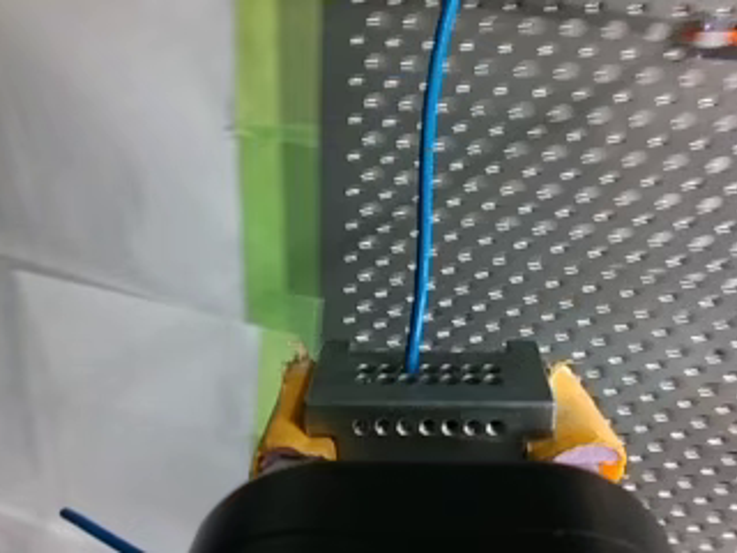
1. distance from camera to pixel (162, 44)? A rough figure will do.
41 centimeters
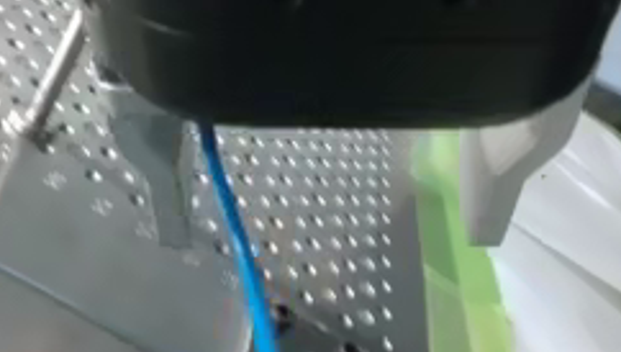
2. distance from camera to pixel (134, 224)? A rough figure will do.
30 centimeters
